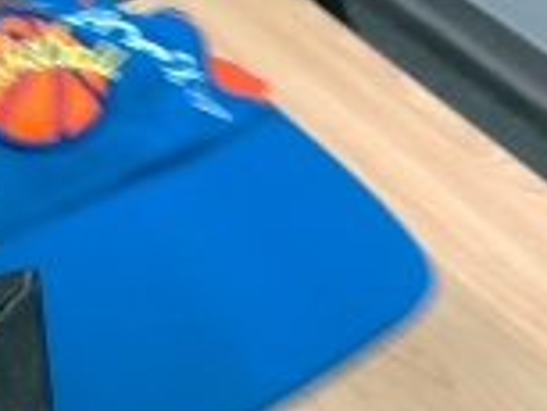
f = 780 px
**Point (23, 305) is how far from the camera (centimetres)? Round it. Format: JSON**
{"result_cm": 9}

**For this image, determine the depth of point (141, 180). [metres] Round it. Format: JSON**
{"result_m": 0.19}

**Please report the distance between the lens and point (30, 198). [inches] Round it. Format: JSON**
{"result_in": 7}

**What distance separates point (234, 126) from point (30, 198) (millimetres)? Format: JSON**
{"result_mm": 58}

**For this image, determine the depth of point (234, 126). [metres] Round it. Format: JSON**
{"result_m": 0.21}

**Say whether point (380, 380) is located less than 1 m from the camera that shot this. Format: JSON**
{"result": true}

